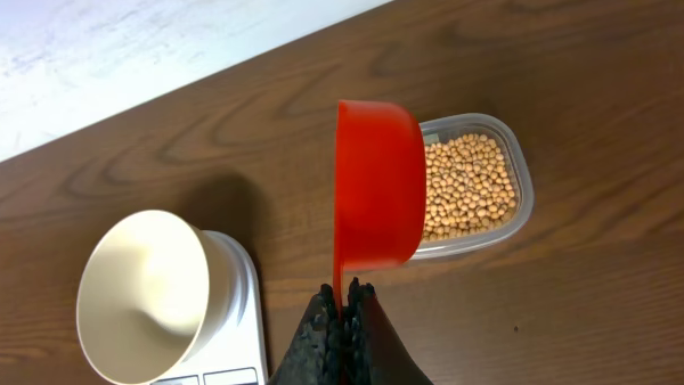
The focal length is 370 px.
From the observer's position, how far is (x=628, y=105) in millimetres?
365

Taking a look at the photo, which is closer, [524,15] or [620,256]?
[620,256]

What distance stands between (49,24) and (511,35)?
20.86 inches

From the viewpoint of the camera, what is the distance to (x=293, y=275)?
16.70 inches

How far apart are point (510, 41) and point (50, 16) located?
520 mm

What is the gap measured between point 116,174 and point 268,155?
10.37 inches

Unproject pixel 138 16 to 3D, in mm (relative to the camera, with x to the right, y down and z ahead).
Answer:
(-241, -208, 425)

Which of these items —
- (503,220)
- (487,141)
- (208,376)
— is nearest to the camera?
(503,220)

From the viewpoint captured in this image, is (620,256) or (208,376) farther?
(208,376)

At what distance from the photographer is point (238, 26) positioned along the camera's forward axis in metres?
0.47

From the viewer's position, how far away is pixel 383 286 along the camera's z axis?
391 millimetres

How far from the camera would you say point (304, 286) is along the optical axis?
1.368 feet

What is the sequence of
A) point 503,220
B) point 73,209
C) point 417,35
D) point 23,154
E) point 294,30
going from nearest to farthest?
point 503,220, point 417,35, point 294,30, point 73,209, point 23,154

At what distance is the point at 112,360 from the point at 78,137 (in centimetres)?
41.5

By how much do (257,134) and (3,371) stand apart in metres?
0.51

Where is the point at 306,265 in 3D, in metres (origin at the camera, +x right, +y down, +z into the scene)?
(-0.041, 0.084, 0.422)

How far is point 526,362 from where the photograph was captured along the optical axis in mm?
336

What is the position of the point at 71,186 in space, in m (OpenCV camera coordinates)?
(-0.437, -0.010, 0.581)

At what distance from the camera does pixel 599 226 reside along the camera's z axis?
1.135ft

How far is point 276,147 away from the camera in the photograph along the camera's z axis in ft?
1.56

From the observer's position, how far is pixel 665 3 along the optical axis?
37.9cm

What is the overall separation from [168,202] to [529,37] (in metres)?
0.50

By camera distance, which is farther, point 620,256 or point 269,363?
point 269,363
